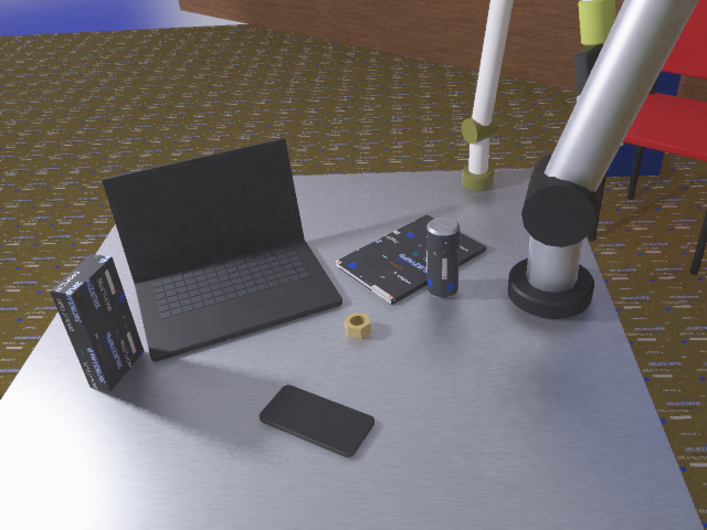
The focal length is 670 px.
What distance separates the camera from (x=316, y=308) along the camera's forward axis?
112.5 cm

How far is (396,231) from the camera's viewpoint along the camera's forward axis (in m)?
1.302

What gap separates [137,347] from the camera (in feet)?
3.487

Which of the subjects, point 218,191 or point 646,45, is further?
point 218,191

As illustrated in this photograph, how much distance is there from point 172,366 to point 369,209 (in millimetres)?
540

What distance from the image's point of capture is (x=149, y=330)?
1.106m

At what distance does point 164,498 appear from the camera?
85.3 centimetres

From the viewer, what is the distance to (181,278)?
3.994 ft

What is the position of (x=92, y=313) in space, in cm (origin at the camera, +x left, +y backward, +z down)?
(36.6, -95.0, 6.7)

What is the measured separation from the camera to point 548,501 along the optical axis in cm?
80.9

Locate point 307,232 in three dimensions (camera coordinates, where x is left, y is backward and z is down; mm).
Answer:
(91, -1339, -65)

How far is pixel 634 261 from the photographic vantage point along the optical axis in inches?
96.64

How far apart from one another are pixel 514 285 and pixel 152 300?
2.020ft

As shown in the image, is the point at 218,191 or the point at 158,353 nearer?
the point at 158,353

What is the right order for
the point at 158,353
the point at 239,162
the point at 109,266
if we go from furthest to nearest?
the point at 239,162, the point at 158,353, the point at 109,266

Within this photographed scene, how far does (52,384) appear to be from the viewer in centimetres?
103.6

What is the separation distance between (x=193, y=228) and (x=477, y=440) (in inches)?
24.94

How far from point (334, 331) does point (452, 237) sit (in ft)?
0.796

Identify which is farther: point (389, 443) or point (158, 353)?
point (158, 353)

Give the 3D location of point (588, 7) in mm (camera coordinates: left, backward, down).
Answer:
(-345, -983, -379)

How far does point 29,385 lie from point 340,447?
1.658 feet

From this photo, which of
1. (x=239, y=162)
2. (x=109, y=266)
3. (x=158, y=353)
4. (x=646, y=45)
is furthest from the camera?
(x=239, y=162)

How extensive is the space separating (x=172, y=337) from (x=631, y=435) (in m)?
0.697
